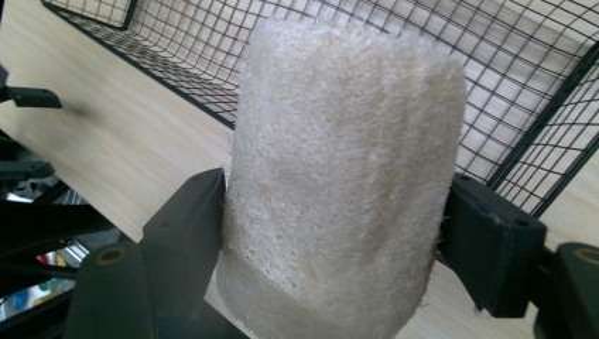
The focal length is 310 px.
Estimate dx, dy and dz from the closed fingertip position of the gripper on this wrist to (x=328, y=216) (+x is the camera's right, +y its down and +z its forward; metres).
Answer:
(-0.002, 0.004, -0.043)

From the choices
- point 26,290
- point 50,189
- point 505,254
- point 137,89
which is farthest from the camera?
point 26,290

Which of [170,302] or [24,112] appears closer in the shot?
[170,302]

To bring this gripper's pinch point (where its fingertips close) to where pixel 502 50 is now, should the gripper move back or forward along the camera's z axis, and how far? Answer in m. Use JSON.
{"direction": "forward", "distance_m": 0.088}

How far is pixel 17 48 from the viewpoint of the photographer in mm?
391

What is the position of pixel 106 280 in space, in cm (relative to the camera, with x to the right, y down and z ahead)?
(-3.5, 2.0, 5.6)

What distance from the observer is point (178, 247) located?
0.065m

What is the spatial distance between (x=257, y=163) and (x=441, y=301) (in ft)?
0.736

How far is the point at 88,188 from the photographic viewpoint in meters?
0.367

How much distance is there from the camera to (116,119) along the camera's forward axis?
339 mm

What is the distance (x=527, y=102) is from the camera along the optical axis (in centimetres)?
19.9

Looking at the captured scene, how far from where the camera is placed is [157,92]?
0.314m

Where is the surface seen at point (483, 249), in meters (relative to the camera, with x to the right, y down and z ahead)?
(0.044, 0.019, 0.072)

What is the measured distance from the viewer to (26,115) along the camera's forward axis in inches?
15.81

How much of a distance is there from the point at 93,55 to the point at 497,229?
0.414 m

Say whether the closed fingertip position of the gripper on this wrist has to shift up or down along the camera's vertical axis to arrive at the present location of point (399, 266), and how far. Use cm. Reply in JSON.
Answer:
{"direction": "down", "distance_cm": 1.7}

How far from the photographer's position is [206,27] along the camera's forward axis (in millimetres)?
284

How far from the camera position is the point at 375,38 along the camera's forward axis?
2.39 inches

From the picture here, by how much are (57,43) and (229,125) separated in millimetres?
324

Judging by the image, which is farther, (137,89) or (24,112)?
(24,112)

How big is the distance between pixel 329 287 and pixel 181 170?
0.272m

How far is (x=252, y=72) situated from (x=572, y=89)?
0.712 feet

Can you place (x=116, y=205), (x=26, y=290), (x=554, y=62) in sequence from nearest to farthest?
(x=554, y=62), (x=116, y=205), (x=26, y=290)

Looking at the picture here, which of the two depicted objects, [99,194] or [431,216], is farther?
[99,194]

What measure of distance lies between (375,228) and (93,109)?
1.272 ft

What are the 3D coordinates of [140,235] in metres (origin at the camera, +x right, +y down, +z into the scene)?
(-0.177, 0.074, 0.341)

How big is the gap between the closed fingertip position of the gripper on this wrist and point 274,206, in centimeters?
4.2
